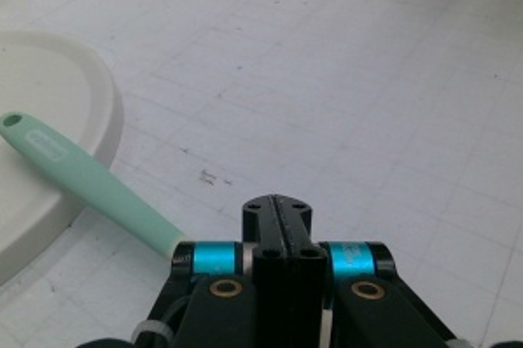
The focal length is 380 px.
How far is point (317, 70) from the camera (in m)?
0.207
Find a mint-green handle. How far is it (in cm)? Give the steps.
Position in the image: (56, 156)
Edges: (79, 195), (102, 167)
Size in pixels = sqrt((102 - 79)^2 + (195 - 167)^2) = 36 px
True size ≈ 1.4 cm
Depth = focal length * true size / size in pixels = 380 * 1.4 / 36 = 14.8 cm
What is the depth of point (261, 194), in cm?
15.6
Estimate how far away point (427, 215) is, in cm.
14.3
